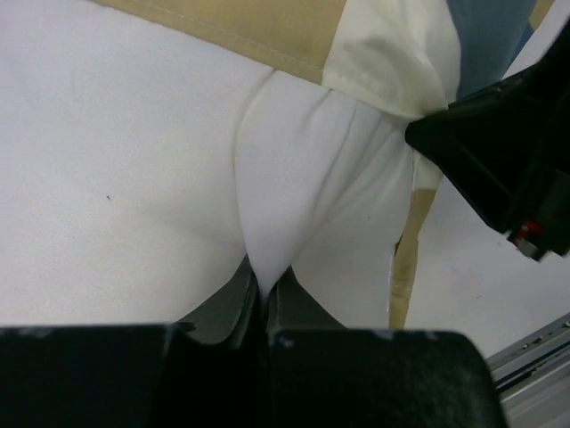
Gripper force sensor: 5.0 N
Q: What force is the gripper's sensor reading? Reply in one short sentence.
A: The gripper's force sensor reads 5.0 N.
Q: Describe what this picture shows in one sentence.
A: Black gripper fingers are pinching a white cloth that has tan and blue areas near its edge, with another black gripper at the right.
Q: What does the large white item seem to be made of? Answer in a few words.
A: Soft woven fabric
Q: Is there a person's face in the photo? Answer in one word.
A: No
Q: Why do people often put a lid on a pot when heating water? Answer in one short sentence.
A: A lid keeps the heat in so the water boils sooner.
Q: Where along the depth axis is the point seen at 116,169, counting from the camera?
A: 7.8 inches
